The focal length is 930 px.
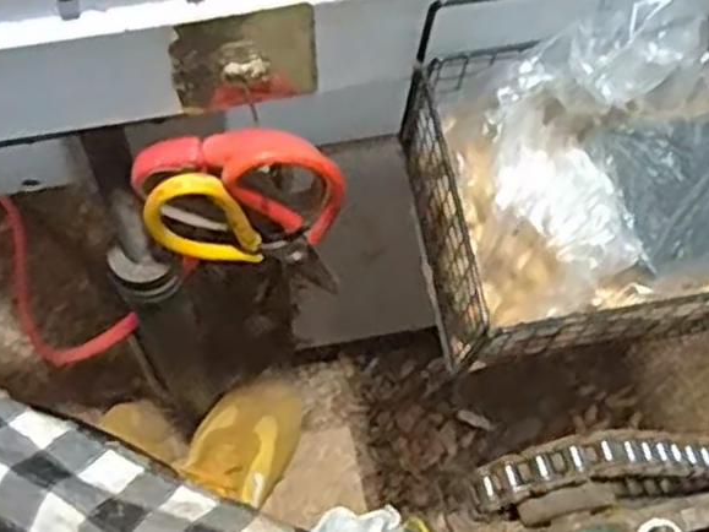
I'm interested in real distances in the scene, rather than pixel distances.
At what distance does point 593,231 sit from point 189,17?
0.625 feet

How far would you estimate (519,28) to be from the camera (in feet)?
1.38

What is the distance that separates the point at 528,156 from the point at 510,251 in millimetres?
44

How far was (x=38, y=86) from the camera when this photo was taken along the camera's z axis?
394 mm

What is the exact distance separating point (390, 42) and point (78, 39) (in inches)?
5.27

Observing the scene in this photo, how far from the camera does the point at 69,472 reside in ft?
1.57

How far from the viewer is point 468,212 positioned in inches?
17.12

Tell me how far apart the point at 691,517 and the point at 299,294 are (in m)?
0.48

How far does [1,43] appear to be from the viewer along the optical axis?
37.9 cm

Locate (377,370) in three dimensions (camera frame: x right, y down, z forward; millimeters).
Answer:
(31, 140, 1242)

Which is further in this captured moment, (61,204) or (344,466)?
(61,204)

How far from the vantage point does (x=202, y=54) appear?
1.306ft

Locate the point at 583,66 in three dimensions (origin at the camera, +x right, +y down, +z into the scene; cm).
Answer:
(9.9, -8.6, 40.5)

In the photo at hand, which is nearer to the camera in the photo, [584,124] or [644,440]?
[584,124]

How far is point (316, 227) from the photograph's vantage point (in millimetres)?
520

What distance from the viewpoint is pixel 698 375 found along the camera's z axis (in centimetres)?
128.6

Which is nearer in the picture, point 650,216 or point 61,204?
point 650,216

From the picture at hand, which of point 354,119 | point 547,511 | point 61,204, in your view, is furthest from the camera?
point 61,204

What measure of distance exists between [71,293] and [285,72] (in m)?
0.94

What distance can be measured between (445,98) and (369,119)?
0.717 feet

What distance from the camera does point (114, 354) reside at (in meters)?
1.22

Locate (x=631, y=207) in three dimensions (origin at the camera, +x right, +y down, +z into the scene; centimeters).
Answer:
(12.5, -2.6, 42.5)

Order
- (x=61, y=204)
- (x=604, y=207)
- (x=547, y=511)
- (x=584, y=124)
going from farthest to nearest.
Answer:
(x=61, y=204) > (x=547, y=511) > (x=584, y=124) > (x=604, y=207)
